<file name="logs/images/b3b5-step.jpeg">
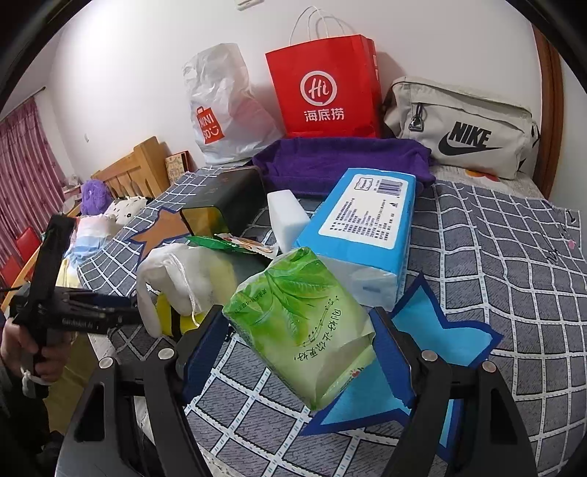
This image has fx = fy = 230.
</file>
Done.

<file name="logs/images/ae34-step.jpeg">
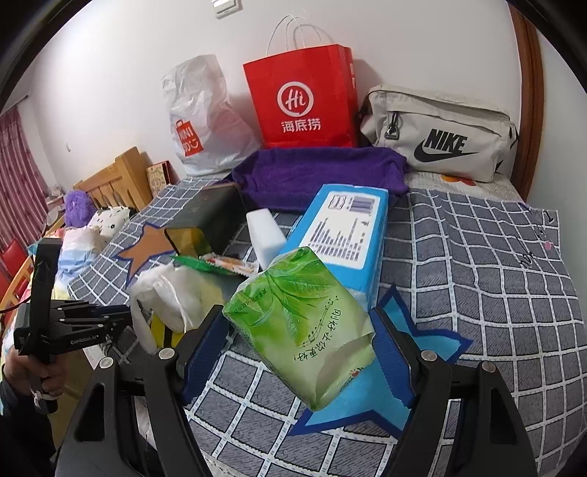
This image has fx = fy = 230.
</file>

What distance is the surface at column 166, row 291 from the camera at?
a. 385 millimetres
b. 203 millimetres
b. 203 millimetres
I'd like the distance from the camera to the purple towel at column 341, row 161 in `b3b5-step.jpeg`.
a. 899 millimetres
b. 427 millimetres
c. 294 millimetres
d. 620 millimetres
b. 427 millimetres
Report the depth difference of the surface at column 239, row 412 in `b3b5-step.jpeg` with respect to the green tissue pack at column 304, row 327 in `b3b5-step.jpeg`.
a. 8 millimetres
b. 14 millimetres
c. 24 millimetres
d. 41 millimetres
d. 41 millimetres
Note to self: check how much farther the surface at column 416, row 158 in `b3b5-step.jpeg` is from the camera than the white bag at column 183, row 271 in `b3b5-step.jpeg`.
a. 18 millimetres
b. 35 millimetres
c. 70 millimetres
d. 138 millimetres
d. 138 millimetres
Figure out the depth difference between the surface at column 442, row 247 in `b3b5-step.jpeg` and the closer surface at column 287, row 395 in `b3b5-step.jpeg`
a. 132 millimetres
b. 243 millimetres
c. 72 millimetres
c. 72 millimetres
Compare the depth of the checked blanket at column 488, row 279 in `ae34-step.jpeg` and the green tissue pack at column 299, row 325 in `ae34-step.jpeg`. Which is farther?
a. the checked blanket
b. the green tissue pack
a. the checked blanket
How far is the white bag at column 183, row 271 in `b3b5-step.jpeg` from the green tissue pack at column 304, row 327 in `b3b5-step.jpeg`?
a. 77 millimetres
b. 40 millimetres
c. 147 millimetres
c. 147 millimetres
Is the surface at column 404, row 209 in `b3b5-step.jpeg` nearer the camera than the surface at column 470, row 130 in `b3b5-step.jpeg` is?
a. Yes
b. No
a. Yes
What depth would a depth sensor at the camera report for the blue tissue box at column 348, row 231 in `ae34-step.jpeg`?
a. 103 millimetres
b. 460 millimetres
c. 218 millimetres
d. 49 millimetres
c. 218 millimetres
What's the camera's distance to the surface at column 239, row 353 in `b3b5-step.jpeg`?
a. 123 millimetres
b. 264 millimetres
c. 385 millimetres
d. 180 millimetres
d. 180 millimetres
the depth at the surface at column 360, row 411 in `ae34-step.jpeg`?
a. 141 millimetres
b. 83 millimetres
a. 141 millimetres
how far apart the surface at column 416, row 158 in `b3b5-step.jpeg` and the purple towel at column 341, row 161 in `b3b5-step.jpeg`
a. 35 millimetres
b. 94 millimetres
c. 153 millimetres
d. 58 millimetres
c. 153 millimetres
